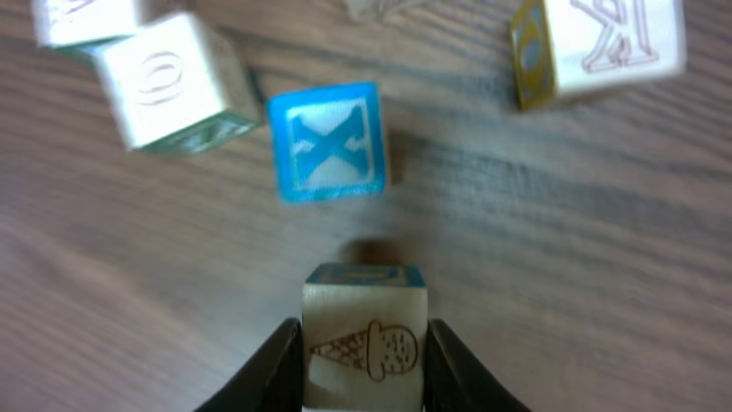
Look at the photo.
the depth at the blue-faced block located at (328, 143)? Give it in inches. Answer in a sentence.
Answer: The blue-faced block located at (328, 143) is at a depth of 3.9 inches.
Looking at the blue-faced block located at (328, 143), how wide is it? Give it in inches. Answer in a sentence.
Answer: A gripper closing on the blue-faced block located at (328, 143) needs an opening of about 1.2 inches.
